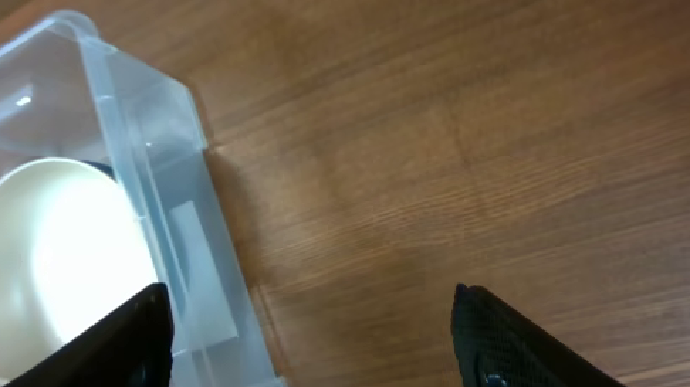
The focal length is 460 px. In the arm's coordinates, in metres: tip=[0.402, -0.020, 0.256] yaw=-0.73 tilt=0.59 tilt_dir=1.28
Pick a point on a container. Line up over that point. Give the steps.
Container: pixel (58, 98)
Where the gripper would land: (422, 217)
Gap right in the image ~ -0.289 m
Gap up in the image ~ 0.095 m
Image right, in the arm's axes = (cos(yaw), sin(yaw)) = (cos(-0.73), sin(-0.73)) = (0.745, -0.667)
Image up, in the arm's axes = (-sin(yaw), cos(yaw)) = (0.667, 0.745)
Move = gap right * image right + gap up * image up = -0.289 * (0.745, -0.667) + 0.095 * (0.667, 0.745) = (-0.152, 0.264) m
New position = tip + move = (0.402, -0.020) + (-0.152, 0.264) = (0.250, 0.244) m
Length of the move = sqrt((-0.152)**2 + 0.264**2) = 0.305 m
Already lined up (within 0.02 m)? 0.305 >= 0.02, so no
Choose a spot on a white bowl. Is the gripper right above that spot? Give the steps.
White bowl: pixel (54, 265)
Where the gripper would land: (422, 217)
Gap right in the image ~ -0.324 m
Gap up in the image ~ -0.049 m
Image right, in the arm's axes = (cos(yaw), sin(yaw)) = (cos(-0.73), sin(-0.73)) = (0.745, -0.667)
Image up, in the arm's axes = (-sin(yaw), cos(yaw)) = (0.667, 0.745)
Move = gap right * image right + gap up * image up = -0.324 * (0.745, -0.667) + (-0.049) * (0.667, 0.745) = (-0.274, 0.180) m
New position = tip + move = (0.402, -0.020) + (-0.274, 0.180) = (0.128, 0.160) m
Length of the move = sqrt((-0.274)**2 + 0.180**2) = 0.328 m
Lined up (within 0.02 m)? 0.328 >= 0.02, so no
